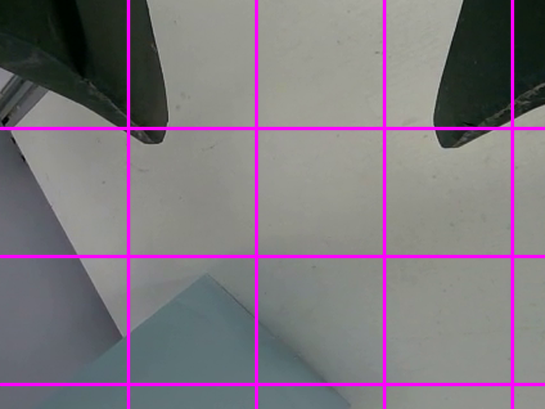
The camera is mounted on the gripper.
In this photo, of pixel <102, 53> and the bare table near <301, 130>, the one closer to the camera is pixel <102, 53>.
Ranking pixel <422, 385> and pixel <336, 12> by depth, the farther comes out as pixel <422, 385>.
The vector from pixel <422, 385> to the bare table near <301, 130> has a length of 249 mm.
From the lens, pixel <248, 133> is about 456 mm away.
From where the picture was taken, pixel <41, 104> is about 640 mm away.
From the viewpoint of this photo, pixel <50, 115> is 636 mm away.
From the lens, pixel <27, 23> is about 69 mm away.
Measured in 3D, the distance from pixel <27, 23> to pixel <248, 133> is 389 mm.
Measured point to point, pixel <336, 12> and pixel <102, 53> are 299 mm apart.
